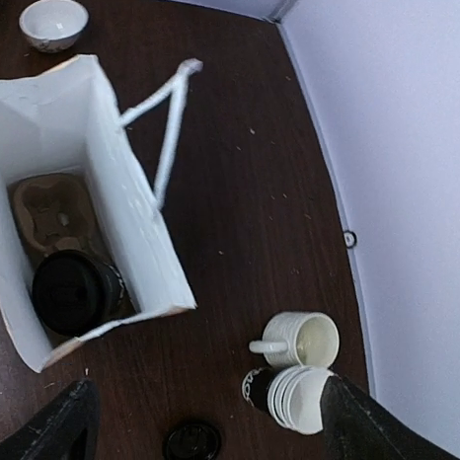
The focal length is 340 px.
If the black lid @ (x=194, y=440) stays put, which way does the white ceramic mug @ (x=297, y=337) go to reach it, right or left?
=> Left
To head to the white ceramic mug, should the black lid move down or up in the image?
=> Up
